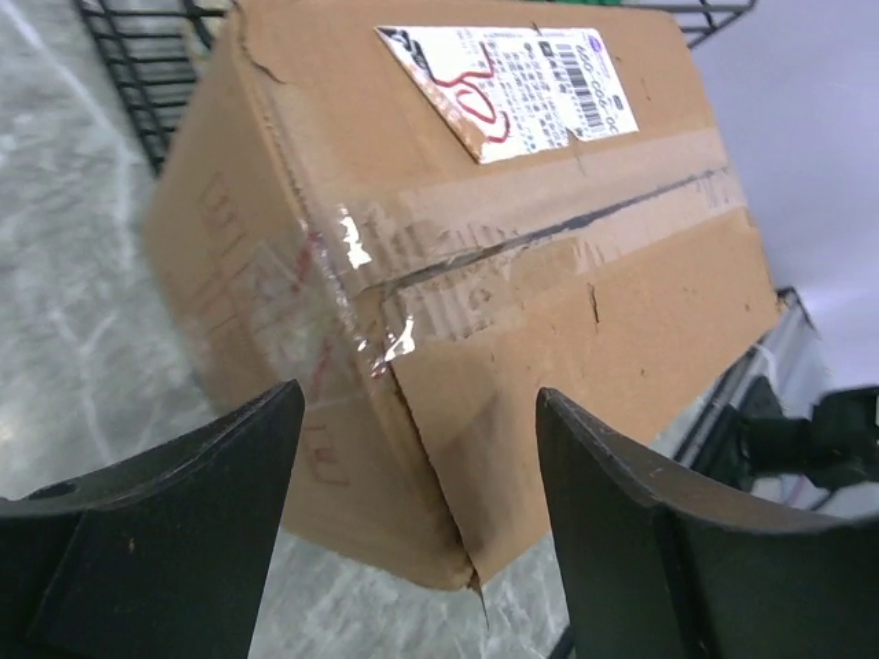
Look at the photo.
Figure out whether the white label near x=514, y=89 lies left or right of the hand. Right
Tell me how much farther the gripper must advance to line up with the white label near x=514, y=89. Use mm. 116 millimeters
